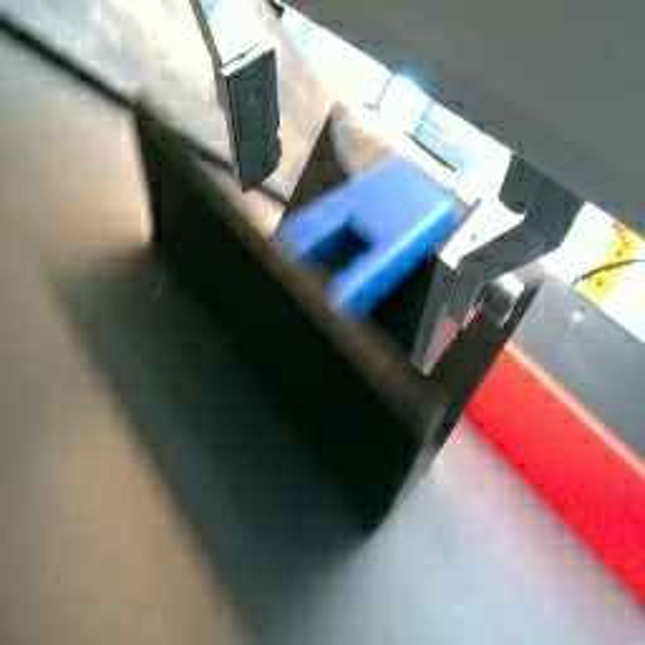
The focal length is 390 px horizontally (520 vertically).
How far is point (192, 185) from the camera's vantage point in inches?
4.45

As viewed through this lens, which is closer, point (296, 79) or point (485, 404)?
point (485, 404)

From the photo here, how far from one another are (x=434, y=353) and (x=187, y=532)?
0.086 metres

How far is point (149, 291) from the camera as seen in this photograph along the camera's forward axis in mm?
129

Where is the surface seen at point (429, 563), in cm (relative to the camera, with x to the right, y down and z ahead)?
(3.5, 5.5, 12.0)

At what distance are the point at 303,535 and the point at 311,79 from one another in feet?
1.944

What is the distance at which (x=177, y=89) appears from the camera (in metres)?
0.342

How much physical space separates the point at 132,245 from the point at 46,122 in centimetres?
7.9

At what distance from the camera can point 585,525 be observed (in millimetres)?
249

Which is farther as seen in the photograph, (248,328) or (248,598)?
(248,328)

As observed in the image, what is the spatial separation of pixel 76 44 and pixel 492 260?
0.294 meters

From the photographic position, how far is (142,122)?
0.122m

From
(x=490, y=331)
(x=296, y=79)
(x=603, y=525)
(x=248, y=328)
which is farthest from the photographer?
(x=296, y=79)

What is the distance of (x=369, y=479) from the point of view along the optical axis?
4.11 inches

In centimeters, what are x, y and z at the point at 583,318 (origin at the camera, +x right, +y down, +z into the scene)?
(35.6, -0.4, 51.7)

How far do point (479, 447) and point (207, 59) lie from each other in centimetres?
35.7

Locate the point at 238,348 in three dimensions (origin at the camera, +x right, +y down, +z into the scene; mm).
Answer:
(-26, 7, 133)

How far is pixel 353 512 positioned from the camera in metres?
0.114

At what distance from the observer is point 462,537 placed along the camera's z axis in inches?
5.76

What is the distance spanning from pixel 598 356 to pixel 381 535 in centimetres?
52.3

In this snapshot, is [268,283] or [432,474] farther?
[432,474]

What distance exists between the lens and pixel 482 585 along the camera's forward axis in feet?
0.427

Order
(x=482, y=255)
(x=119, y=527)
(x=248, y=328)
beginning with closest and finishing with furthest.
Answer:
(x=119, y=527) → (x=482, y=255) → (x=248, y=328)
